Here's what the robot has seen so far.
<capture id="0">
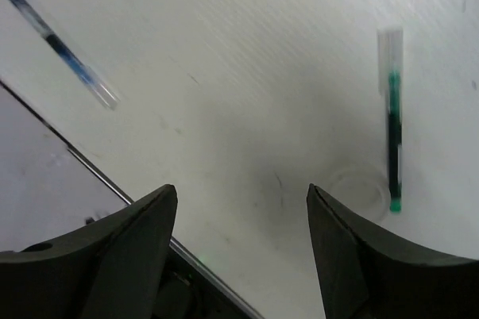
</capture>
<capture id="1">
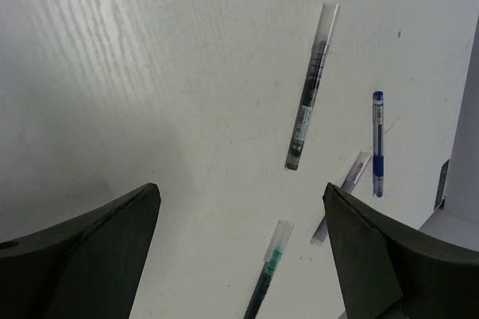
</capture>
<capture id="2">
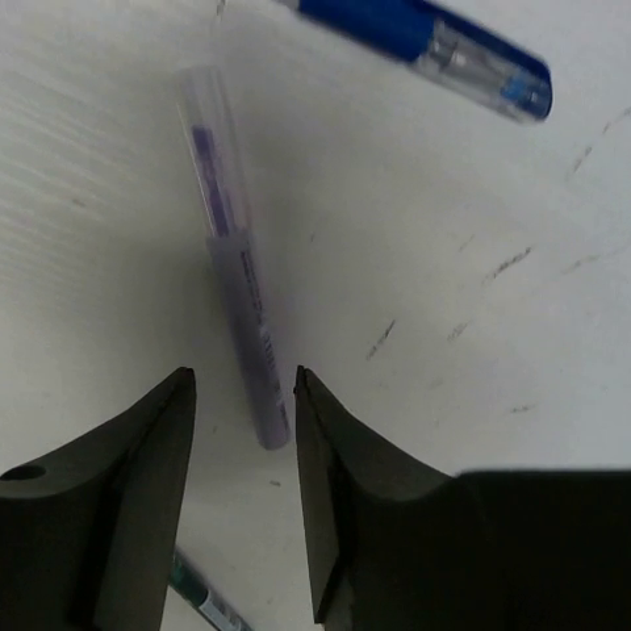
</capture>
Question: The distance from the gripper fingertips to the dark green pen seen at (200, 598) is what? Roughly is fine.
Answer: 12cm

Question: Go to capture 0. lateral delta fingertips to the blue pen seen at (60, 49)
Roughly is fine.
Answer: left 17cm

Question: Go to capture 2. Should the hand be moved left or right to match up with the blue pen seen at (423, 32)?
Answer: right

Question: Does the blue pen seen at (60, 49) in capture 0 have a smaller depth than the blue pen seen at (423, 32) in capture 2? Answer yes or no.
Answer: no

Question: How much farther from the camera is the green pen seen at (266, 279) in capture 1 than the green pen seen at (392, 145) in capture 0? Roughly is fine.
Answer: 7cm

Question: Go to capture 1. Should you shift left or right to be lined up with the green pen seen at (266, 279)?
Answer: right

